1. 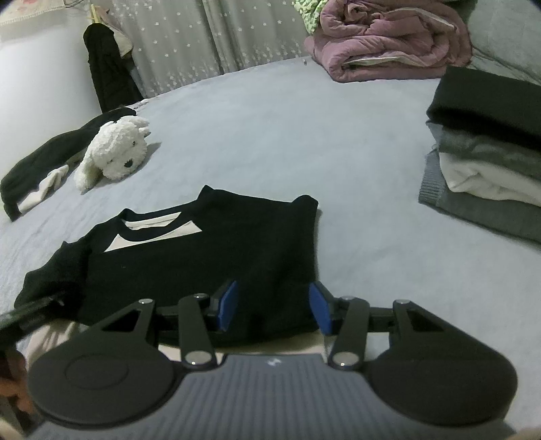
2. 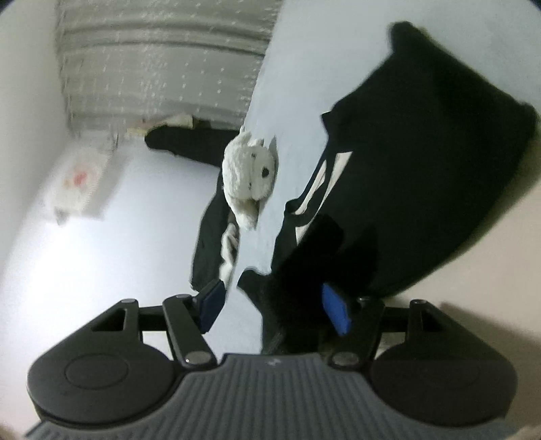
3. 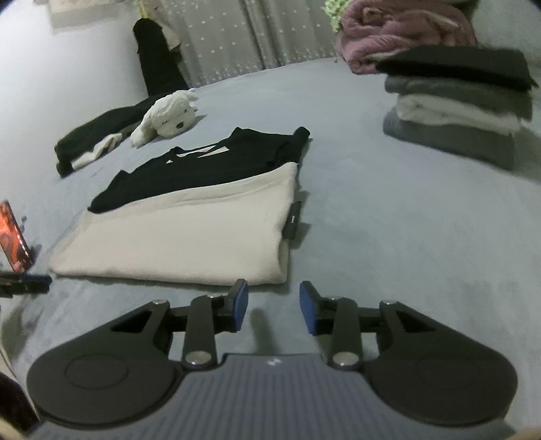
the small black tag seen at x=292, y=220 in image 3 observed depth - 0.22 meters.
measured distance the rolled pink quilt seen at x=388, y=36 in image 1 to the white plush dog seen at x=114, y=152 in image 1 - 0.79 meters.
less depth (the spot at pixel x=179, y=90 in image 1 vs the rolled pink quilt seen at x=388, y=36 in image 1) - The rolled pink quilt seen at x=388, y=36 in image 1.
